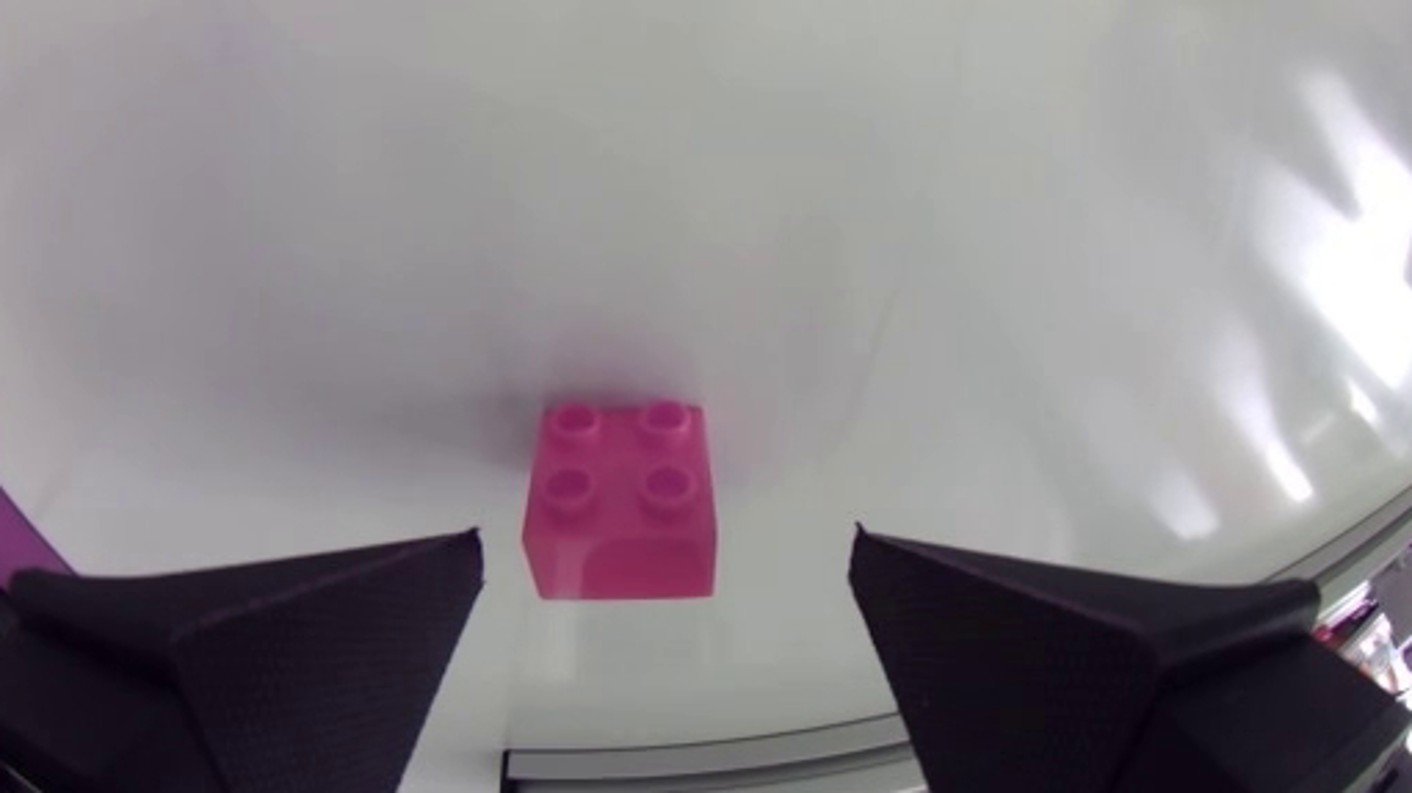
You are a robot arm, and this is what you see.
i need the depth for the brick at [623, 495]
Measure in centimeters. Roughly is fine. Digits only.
10

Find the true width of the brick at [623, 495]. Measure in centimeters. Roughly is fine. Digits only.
3

